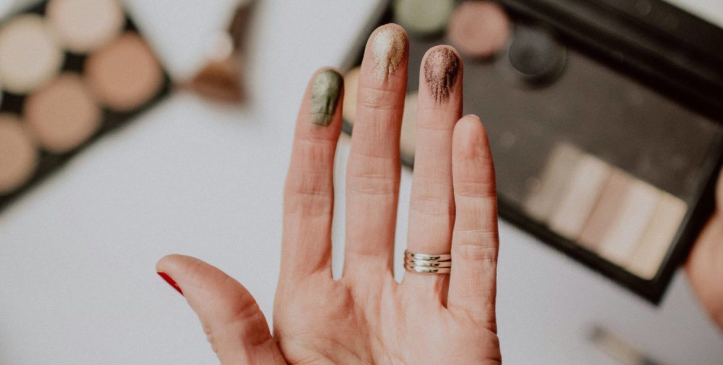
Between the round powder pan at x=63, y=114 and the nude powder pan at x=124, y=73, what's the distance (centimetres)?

2.7 centimetres

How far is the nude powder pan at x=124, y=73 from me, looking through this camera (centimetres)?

24.2 centimetres

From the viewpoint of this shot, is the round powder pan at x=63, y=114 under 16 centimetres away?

no

